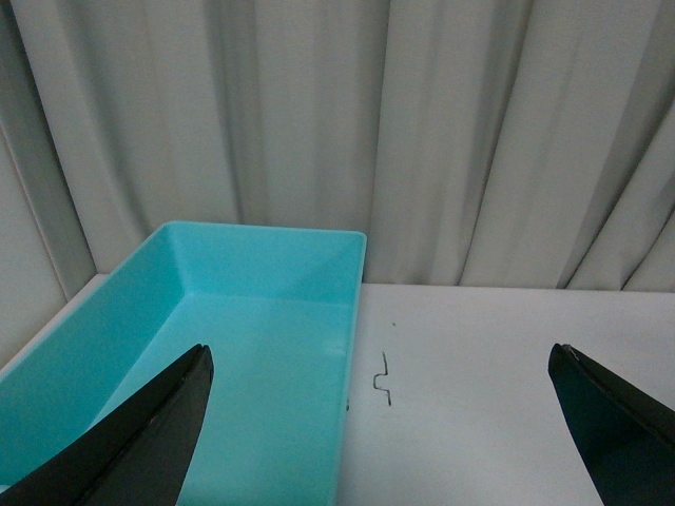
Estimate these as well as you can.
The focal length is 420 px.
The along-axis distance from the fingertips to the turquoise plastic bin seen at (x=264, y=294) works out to 36.4 centimeters.
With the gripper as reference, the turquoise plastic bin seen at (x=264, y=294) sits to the left.
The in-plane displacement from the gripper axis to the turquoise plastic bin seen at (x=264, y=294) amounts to 10.1 centimeters left and 23.7 centimeters down.
